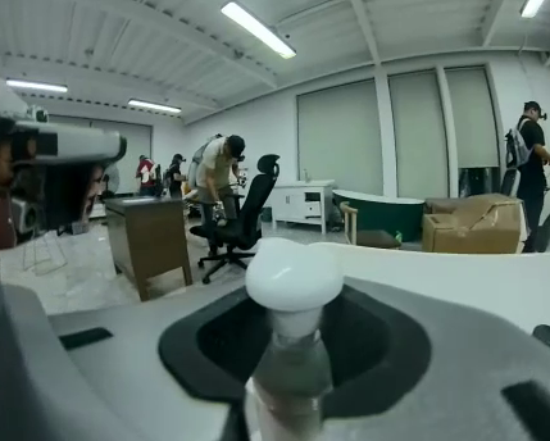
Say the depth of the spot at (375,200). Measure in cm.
229
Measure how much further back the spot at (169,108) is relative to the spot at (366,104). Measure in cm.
100
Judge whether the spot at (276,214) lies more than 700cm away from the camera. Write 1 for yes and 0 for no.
0
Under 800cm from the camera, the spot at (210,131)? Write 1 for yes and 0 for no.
1
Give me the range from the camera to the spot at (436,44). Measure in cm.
145
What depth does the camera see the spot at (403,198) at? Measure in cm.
249
